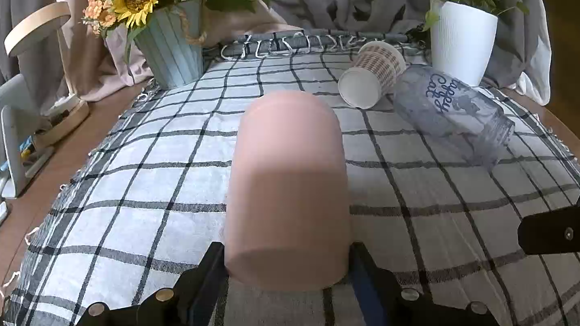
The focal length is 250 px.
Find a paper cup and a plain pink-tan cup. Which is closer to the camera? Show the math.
Paper cup: at (378, 66), depth ≈ 25.8 cm
Plain pink-tan cup: at (288, 216), depth ≈ 10.2 cm
Comparison: 10.2 < 25.8
Closer: plain pink-tan cup
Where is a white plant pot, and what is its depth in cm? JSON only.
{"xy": [463, 33], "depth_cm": 28.9}
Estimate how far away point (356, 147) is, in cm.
22.5
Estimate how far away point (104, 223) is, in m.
0.179
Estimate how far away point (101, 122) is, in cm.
38.3
